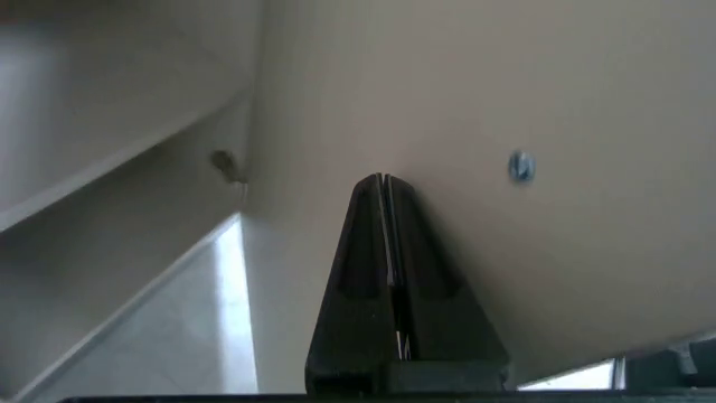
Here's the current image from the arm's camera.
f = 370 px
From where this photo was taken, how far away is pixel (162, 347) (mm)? 575 mm.
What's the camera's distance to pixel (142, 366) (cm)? 56.4 cm.
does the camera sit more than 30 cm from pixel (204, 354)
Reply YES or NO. YES.
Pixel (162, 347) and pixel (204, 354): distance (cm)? 6.4 cm.
